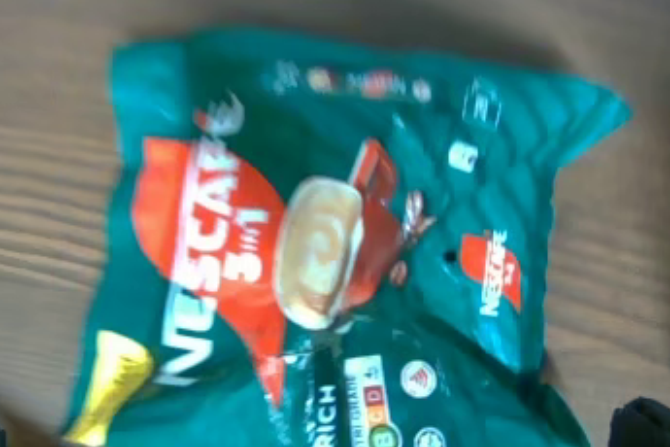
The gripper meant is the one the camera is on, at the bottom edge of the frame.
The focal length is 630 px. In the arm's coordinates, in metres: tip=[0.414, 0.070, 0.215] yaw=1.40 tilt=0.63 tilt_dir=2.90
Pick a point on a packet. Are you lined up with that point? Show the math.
Packet: pixel (313, 343)
Where the gripper would land if lowered straight down: (282, 360)
Error right in the picture ≈ 0.012 m
Error up in the picture ≈ 0.007 m
Picture right, in the arm's axes = (cos(yaw), sin(yaw)) = (cos(1.40), sin(1.40)) = (0.170, 0.985)
Picture up, in the arm's axes = (-sin(yaw), cos(yaw)) = (-0.985, 0.170)
Move = error right · picture right + error up · picture up = 0.012 · (0.170, 0.985) + 0.007 · (-0.985, 0.170) = (-0.005, 0.013) m
New position = tip + move = (0.414, 0.070) + (-0.005, 0.013) = (0.409, 0.083) m
Distance to move = √((-0.005)² + 0.013²) = 0.014 m
Lined up (within 0.02 m)? 0.014 < 0.02, so yes
